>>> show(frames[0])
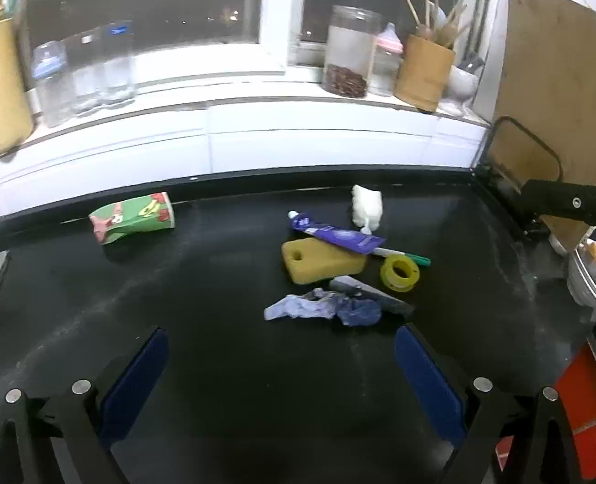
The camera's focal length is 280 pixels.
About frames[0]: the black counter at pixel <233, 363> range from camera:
285mm.
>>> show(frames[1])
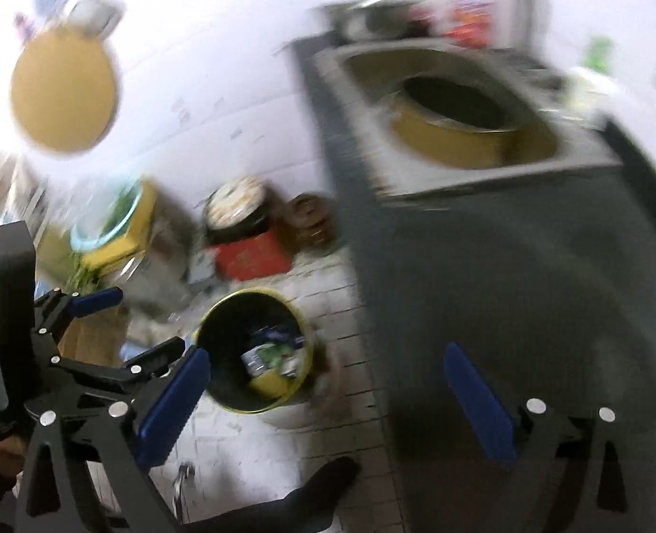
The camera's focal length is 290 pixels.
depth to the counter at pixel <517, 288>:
221mm.
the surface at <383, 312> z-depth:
233mm.
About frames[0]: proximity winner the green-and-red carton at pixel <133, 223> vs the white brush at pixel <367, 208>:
The green-and-red carton.
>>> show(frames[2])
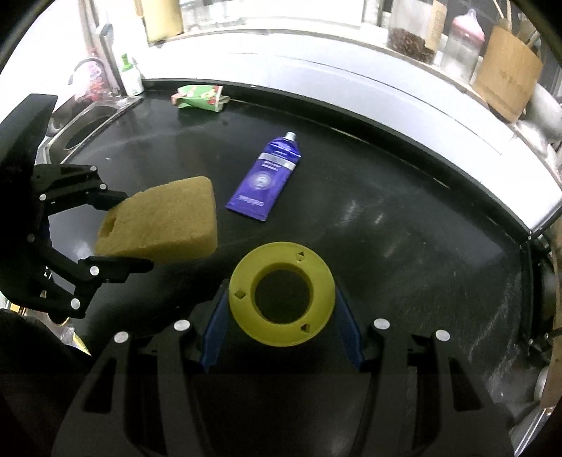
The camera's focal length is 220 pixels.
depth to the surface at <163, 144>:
340mm.
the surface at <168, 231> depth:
131mm.
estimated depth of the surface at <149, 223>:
134mm.
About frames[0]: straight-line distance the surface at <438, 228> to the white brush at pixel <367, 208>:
167mm.
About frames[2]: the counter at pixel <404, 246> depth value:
241mm.
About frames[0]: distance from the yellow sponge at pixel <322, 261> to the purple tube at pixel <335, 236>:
42mm.
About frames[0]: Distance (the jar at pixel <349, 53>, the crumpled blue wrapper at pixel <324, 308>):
401mm.
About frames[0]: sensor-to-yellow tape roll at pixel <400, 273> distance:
404mm.
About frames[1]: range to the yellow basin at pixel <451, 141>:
376mm.
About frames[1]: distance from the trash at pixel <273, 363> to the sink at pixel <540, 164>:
662mm.
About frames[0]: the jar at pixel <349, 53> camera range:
385mm.
